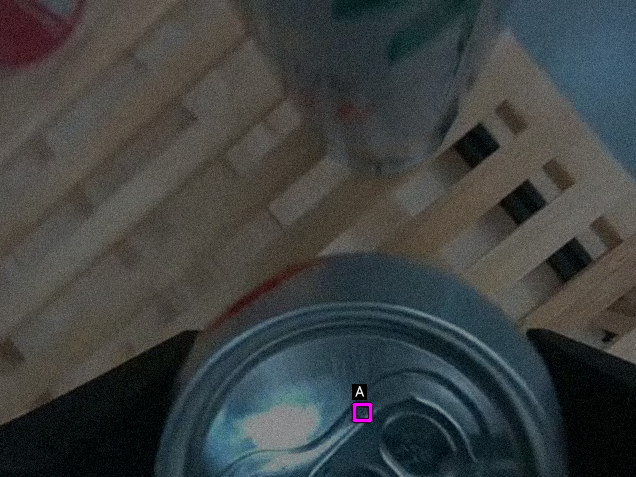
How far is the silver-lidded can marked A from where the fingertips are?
approx 4.0 cm
